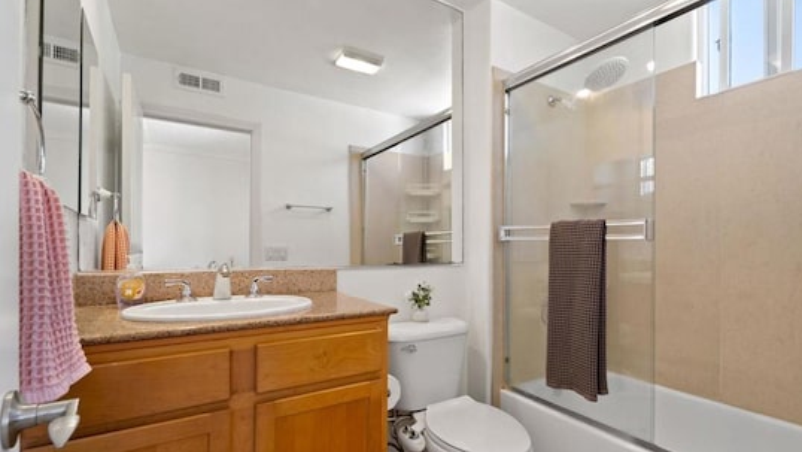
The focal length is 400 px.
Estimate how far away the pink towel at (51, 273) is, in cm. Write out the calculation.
Edges: (41, 177), (40, 403)
Actual size ≈ 29.5 cm
Size in the image = √((41 − 40)² + (403 − 177)²) = 226 px
Depth = focal length × actual size ÷ size in the image = 400 × 29.5 ÷ 226 = 52.2 cm
